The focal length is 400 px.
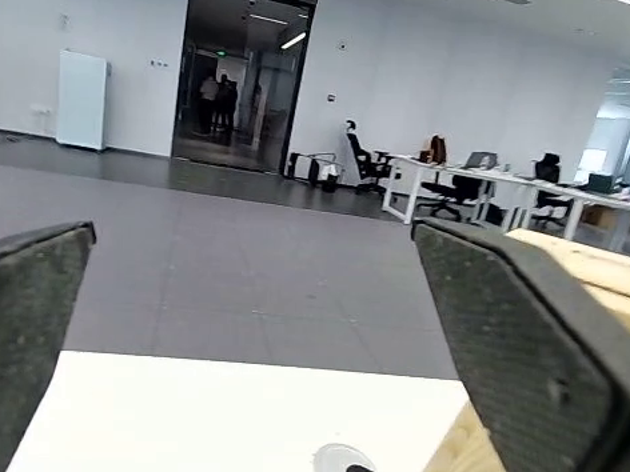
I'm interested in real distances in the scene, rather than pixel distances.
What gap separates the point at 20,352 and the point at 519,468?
0.087 meters

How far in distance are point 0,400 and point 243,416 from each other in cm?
36.8

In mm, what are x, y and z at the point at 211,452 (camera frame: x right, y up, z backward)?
(-90, -188, -351)

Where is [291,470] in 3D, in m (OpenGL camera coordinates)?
(-0.021, -0.201, -0.353)

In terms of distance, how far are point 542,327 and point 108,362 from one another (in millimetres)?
469

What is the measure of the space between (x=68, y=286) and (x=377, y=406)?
0.436 metres

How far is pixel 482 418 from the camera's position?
0.253 feet

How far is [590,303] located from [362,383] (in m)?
0.467

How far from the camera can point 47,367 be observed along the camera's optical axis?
0.078m

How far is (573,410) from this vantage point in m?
0.059

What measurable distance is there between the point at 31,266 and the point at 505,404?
0.286 feet

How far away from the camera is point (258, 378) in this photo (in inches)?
18.24

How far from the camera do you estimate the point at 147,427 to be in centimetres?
36.0

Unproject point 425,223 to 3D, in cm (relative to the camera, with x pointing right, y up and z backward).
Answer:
(2.5, 0.3, -9.6)

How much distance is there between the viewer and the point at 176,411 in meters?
0.386

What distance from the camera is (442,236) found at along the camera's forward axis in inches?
3.47

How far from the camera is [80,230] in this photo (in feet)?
0.287

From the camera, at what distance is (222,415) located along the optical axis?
1.292 ft
